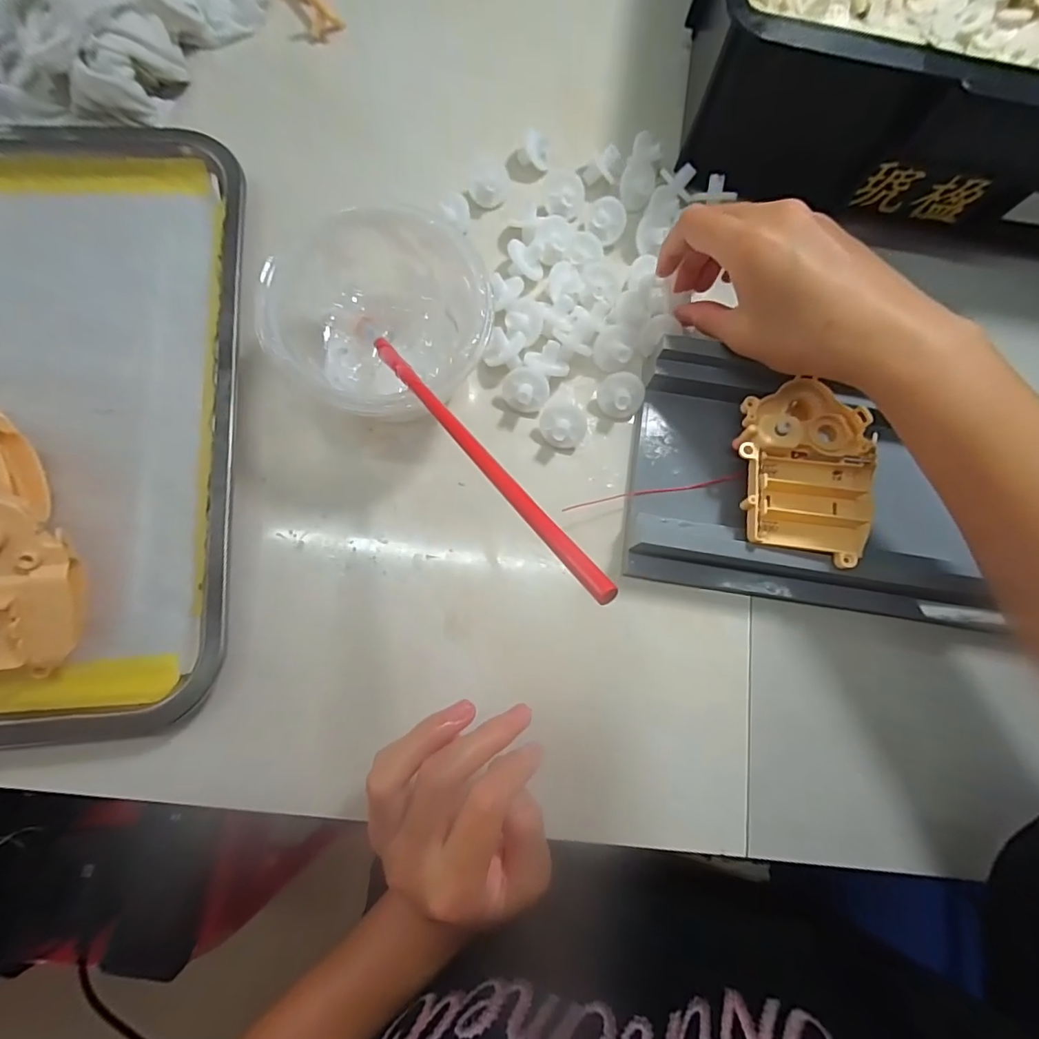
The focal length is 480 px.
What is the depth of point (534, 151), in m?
0.321
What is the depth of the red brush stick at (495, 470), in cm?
19.4
